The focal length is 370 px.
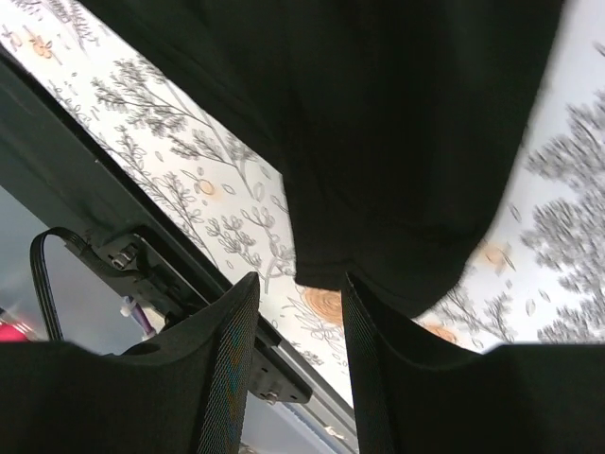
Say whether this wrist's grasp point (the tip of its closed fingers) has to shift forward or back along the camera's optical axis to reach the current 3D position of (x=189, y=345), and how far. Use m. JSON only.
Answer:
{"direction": "back", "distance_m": 0.073}

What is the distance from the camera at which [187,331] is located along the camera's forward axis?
0.286 ft

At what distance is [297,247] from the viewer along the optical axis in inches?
7.04

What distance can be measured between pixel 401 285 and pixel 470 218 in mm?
46

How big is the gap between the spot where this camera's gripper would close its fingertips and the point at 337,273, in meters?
0.035

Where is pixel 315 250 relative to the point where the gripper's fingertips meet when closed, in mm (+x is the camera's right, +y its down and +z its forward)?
(7, -10, 25)

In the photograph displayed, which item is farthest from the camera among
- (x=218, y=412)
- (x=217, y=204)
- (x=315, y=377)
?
(x=315, y=377)

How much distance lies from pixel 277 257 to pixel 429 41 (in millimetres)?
133

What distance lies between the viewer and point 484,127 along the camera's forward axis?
0.115 meters

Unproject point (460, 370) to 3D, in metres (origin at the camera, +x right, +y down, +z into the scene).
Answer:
(0.018, 0.016, 0.042)

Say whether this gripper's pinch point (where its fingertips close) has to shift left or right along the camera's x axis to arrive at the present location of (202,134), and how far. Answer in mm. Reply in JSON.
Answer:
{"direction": "left", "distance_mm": 43}

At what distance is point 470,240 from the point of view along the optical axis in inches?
5.75

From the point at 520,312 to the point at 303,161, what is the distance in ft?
0.387

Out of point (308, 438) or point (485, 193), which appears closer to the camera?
point (485, 193)

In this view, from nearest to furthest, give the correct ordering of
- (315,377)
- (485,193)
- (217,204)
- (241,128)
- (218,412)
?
(218,412), (485,193), (241,128), (217,204), (315,377)

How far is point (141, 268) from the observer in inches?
10.72

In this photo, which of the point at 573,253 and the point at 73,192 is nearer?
the point at 573,253

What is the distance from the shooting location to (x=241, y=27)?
0.120 meters

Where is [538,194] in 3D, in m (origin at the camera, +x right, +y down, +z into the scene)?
(0.081, -0.013, 0.126)

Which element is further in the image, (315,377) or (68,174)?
(315,377)

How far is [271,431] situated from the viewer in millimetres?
433

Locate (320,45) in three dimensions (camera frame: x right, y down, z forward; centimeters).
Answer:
(0.6, -5.7, 11.4)

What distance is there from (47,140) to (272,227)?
14.5 cm

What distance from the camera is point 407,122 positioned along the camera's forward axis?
4.74 inches

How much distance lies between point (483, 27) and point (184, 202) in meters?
0.160

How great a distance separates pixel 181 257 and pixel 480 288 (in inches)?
7.24

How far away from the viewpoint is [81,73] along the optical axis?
0.553ft
